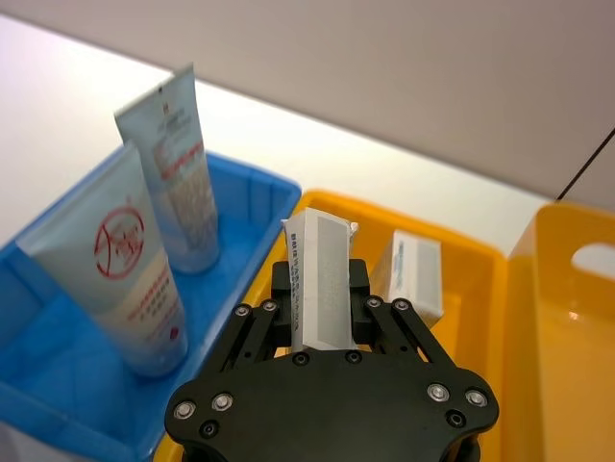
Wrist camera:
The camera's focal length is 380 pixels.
[INFO] greater camera distance (the spot at 512,357, the spot at 60,341): the spot at 60,341
[INFO] depth difference (the spot at 225,148 farther than the spot at 16,368): 19.0 cm
[INFO] range to the spot at 303,371: 11.9 cm
[INFO] 3D dist the spot at 303,371 to the spot at 403,285: 13.6 cm
